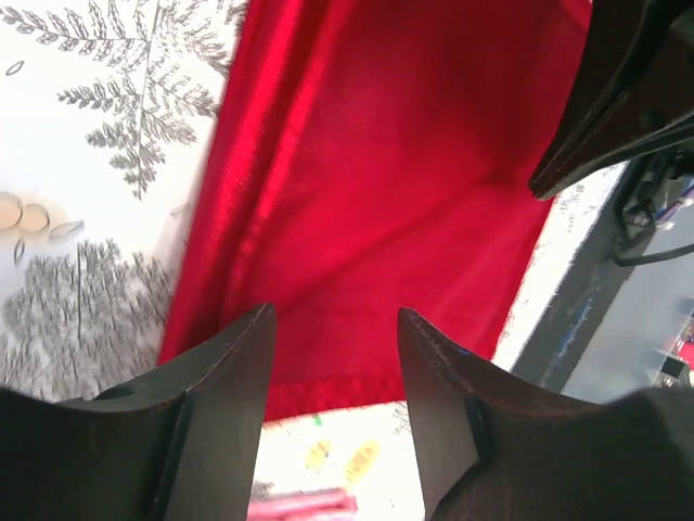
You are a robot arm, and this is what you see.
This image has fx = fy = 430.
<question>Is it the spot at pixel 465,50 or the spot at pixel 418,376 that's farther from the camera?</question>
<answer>spot at pixel 465,50</answer>
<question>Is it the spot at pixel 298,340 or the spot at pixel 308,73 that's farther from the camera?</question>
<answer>spot at pixel 298,340</answer>
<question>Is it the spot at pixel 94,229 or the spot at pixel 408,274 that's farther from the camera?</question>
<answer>spot at pixel 408,274</answer>
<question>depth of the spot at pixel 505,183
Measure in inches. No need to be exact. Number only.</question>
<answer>9</answer>
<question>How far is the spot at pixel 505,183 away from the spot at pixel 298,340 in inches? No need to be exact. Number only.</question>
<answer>6</answer>
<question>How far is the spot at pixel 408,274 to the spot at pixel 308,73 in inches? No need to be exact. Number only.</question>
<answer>4</answer>
